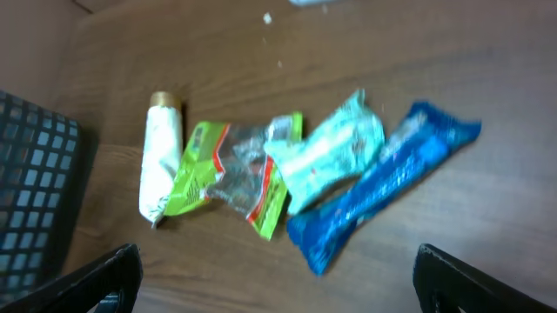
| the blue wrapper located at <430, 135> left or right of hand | right |
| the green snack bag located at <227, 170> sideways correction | left: 6.2 centimeters |
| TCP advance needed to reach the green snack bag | 24.1 centimeters |
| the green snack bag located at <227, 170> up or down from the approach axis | down |
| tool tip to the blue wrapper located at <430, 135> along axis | 14.9 centimeters |
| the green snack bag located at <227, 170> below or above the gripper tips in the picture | above |
